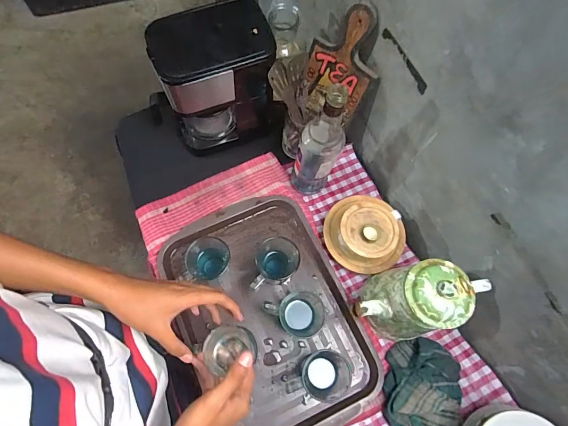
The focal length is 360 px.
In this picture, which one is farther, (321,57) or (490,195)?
(321,57)

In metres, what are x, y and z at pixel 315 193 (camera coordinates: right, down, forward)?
(0.066, -0.042, 0.785)

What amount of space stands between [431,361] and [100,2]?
216.2 centimetres

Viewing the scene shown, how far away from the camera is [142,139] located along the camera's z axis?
779 millimetres

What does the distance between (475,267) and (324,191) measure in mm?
315

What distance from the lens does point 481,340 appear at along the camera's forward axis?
681 mm

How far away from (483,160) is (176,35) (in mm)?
499

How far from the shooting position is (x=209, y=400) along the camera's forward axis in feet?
1.256

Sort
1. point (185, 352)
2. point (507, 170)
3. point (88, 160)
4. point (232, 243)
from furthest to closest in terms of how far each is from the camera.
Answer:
1. point (88, 160)
2. point (232, 243)
3. point (507, 170)
4. point (185, 352)

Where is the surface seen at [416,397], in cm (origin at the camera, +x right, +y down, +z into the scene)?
(22.0, 31.0, 62.8)

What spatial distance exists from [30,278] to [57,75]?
5.575 ft

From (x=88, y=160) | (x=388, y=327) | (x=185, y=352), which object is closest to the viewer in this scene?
(x=185, y=352)

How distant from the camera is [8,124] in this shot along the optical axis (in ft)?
4.998

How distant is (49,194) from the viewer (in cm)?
147.9

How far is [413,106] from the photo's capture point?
24.20 inches

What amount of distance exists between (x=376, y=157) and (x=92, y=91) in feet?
4.677

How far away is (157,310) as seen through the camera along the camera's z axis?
404mm

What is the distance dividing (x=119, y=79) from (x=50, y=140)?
1.353ft

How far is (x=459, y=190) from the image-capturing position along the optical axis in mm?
586

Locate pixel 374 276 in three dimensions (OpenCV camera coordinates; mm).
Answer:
(171, 122, 709)

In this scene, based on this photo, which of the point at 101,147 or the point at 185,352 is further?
the point at 101,147

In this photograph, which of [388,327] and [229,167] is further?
[229,167]

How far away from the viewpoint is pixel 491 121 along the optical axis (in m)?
0.479
